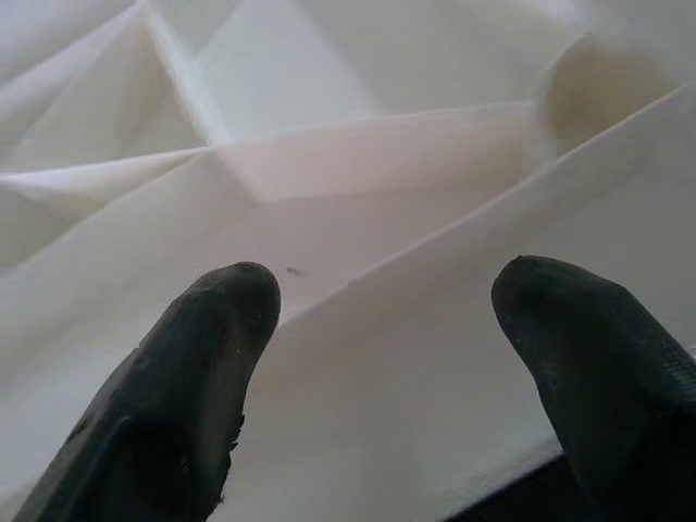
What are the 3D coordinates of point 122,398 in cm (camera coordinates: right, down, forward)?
(-3.0, 1.8, 5.8)

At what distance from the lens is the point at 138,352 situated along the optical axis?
0.063 metres

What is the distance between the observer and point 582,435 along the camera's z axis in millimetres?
71

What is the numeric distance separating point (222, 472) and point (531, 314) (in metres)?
0.062

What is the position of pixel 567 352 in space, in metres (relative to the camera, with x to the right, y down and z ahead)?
(0.038, 0.016, 0.076)

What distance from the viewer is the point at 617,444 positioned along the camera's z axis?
2.49 inches

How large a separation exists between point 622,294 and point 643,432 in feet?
0.075

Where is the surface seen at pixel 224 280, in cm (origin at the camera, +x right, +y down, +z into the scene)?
(-2.4, 0.3, 8.3)

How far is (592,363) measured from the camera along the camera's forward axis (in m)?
0.070

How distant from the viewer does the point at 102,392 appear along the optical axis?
60 mm

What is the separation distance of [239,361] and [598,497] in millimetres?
63

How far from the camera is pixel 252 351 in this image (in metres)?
0.088

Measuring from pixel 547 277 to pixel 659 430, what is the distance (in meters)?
0.031

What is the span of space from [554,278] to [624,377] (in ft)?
0.076

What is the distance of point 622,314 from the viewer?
68mm

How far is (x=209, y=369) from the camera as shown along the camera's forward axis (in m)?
0.068

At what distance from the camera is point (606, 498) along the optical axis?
6.6cm

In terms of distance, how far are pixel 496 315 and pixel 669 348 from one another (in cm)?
4.5

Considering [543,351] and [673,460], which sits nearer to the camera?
[673,460]
